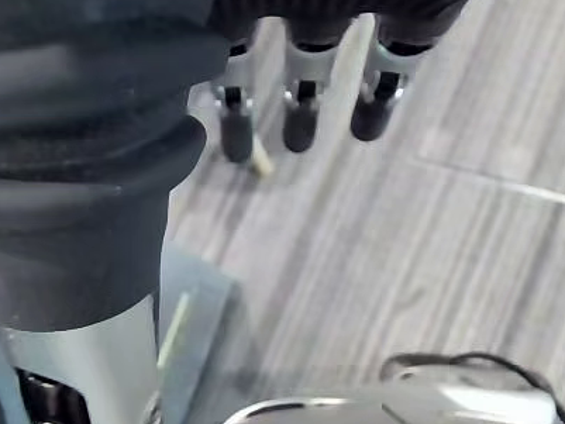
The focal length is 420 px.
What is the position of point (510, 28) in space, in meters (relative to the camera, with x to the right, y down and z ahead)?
(0.381, -0.305, 0.720)

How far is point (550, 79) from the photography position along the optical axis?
26.78 inches

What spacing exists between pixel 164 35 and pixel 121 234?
33mm

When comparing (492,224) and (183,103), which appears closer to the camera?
(183,103)

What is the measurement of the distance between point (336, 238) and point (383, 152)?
164mm

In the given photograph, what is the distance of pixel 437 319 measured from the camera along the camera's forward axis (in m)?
0.597

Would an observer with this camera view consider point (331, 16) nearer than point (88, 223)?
No

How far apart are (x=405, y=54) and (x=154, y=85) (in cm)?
10.2

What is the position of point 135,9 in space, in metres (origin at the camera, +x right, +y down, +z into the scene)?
(-0.019, -0.027, 0.057)

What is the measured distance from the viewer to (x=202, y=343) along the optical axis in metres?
0.661

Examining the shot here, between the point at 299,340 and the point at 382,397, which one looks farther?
the point at 299,340

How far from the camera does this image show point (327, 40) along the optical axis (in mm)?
140

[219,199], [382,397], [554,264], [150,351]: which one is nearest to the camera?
[150,351]

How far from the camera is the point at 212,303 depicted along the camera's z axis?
2.227 feet

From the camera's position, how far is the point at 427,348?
586 mm

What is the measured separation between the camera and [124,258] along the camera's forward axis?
7.6 cm

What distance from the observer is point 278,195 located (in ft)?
2.358

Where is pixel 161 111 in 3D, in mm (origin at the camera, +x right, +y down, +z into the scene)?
(-19, -16, 67)

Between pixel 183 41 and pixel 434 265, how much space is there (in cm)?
61.9

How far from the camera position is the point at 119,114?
62 millimetres

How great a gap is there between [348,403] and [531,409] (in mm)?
113

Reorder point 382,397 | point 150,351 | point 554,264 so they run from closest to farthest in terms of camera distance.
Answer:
point 150,351
point 382,397
point 554,264

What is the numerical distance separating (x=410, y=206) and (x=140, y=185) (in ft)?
2.083
